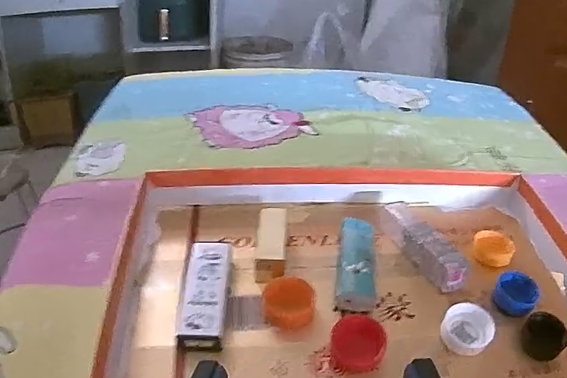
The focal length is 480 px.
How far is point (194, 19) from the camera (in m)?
1.537
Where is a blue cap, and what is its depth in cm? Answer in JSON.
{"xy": [515, 296], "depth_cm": 29.0}
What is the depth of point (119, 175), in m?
0.383
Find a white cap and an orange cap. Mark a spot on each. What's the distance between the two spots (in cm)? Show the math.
White cap: pixel (468, 327), depth ≈ 26.9 cm
Orange cap: pixel (286, 296), depth ≈ 27.3 cm
Difference across the image ≈ 10.8 cm
Depth difference = 27.3 − 26.9 = 0.4 cm
Distance = √(difference across the image² + depth difference²) = √(10.8² + 0.4²) = 10.8 cm
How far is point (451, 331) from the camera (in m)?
0.267
